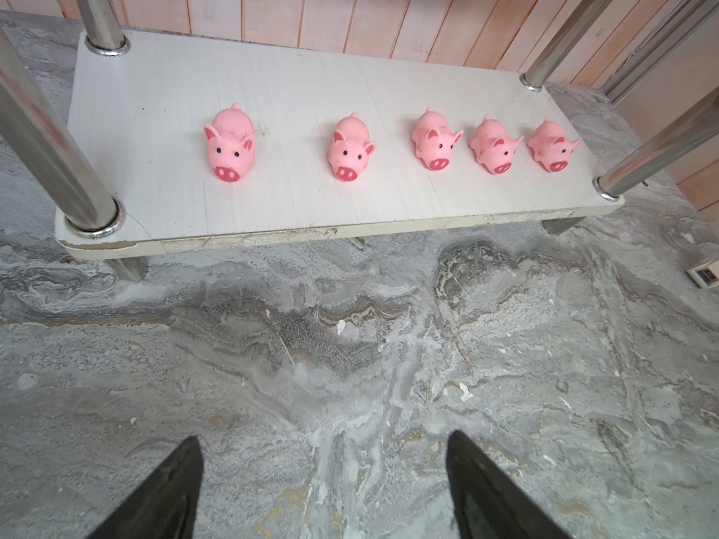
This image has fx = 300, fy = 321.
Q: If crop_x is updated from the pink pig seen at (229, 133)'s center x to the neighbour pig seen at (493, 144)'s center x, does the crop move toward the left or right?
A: right
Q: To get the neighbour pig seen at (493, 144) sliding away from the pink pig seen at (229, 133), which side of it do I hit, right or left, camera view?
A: left
